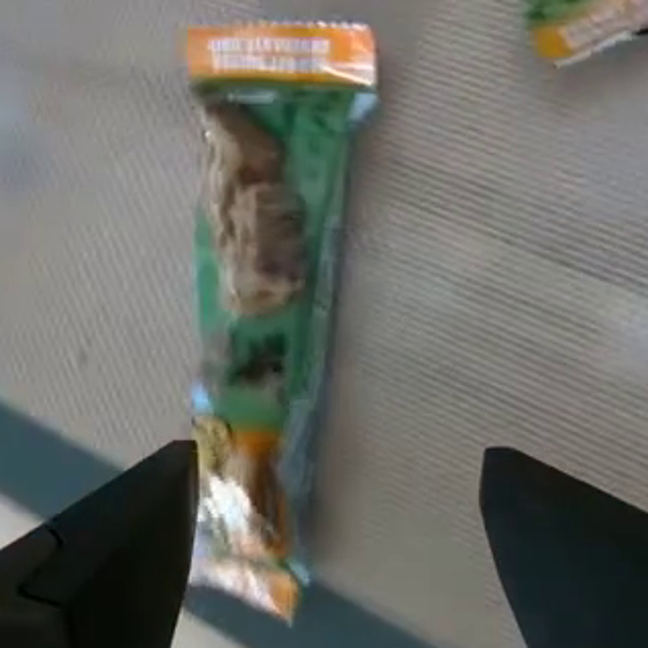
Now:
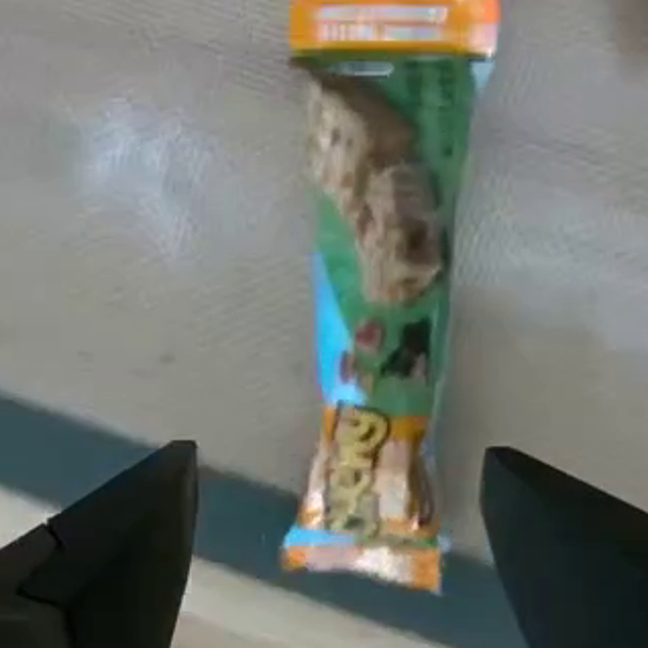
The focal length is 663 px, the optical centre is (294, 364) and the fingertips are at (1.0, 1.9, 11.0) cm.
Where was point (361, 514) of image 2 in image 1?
[213, 527]
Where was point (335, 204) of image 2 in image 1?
[208, 219]
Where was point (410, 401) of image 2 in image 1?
[257, 414]
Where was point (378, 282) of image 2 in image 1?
[232, 293]
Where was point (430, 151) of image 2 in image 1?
[298, 173]
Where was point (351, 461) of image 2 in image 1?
[204, 470]
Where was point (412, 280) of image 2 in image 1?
[267, 293]
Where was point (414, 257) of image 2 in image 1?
[269, 271]
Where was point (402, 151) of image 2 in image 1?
[269, 172]
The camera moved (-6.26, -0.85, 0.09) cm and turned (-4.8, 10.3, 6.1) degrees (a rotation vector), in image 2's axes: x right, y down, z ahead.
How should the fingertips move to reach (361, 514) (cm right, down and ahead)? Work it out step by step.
Match in image 1: (213, 527)
Lens distortion: small
With the camera's turn undone = (213, 527) rotated by (4.8, -10.3, -6.1) degrees = (106, 488)
Parallax in x = 106 − 361 = -255 px
Pixels from centre = 106 − 294 = -188 px
Depth = (focal length × move right − pixels from centre × move ahead) ÷ parallax = (663 × (-6.26) − (-188) × 0.09) ÷ (-255) = (-4150.38 − (-16.92)) ÷ (-255) = -4133.46 ÷ (-255) = 16.2 cm
Right of the camera = (x − centre x) × depth ÷ focal length = (361 − 294) × 16.2 ÷ 663 = 1.6 cm
Down from the camera = (y − centre y) × depth ÷ focal length = (514 − 364) × 16.2 ÷ 663 = 3.7 cm
Offset = (right, down, depth) − fingertips = (1.6, 3.7, 16.2) − (1.0, 1.9, 11.0) = (0.6, 1.8, 5.2) cm
If I closed now, would that point be between the fingertips? no
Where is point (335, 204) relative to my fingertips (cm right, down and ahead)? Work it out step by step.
Match in image 1: (208, 219)
Lens distortion: small
With the camera's turn undone = (208, 219) rotated by (4.8, -10.3, -6.1) degrees = (60, 169)
Parallax in x = 60 − 335 = -275 px
Pixels from centre = 60 − 294 = -234 px
Depth = (focal length × move right − pixels from centre × move ahead) ÷ parallax = (663 × (-6.26) − (-234) × 0.09) ÷ (-275) = (-4150.38 − (-21.06)) ÷ (-275) = -4129.32 ÷ (-275) = 15.0 cm
Right of the camera = (x − centre x) × depth ÷ focal length = (335 − 294) × 15.0 ÷ 663 = 0.9 cm
Down from the camera = (y − centre y) × depth ÷ focal length = (204 − 364) × 15.0 ÷ 663 = -3.6 cm
Offset = (right, down, depth) − fingertips = (0.9, -3.6, 15.0) − (1.0, 1.9, 11.0) = (-0.1, -5.5, 4.0) cm
If I closed now, would that point be between the fingertips? no
